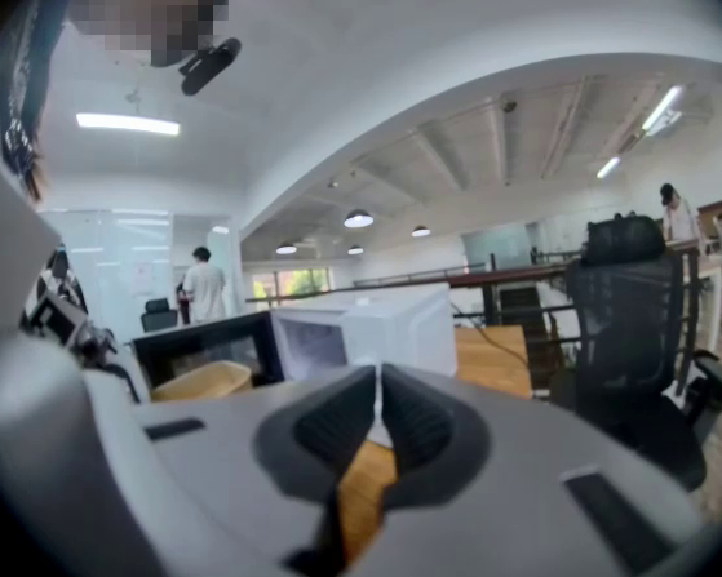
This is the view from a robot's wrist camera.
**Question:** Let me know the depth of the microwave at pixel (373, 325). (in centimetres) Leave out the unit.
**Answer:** 26.4

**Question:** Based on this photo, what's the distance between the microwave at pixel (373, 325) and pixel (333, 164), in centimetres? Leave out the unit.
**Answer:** 178.0

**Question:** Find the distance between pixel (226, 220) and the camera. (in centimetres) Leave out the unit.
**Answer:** 283.8

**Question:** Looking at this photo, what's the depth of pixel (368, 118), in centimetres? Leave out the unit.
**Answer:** 115.8

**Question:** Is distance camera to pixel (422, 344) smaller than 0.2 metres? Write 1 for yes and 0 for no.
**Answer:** 0

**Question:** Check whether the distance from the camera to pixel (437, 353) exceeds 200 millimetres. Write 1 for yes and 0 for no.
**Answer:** 1

